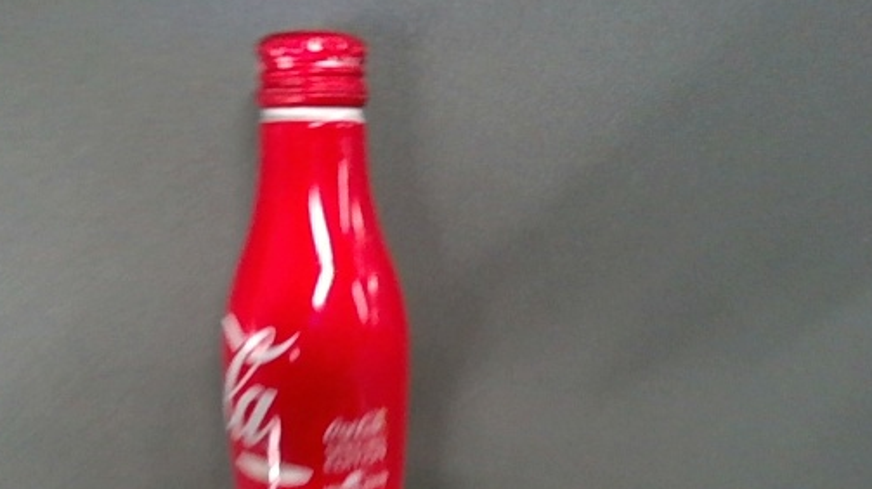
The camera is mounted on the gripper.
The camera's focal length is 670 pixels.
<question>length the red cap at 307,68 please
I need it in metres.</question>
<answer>0.024 metres</answer>
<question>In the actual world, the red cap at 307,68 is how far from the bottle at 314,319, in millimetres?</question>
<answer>56 millimetres</answer>
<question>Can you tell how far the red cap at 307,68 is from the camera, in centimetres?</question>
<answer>14.9 centimetres</answer>
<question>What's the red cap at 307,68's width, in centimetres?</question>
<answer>1.6 centimetres</answer>
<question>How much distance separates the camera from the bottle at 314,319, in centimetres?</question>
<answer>15.0 centimetres</answer>
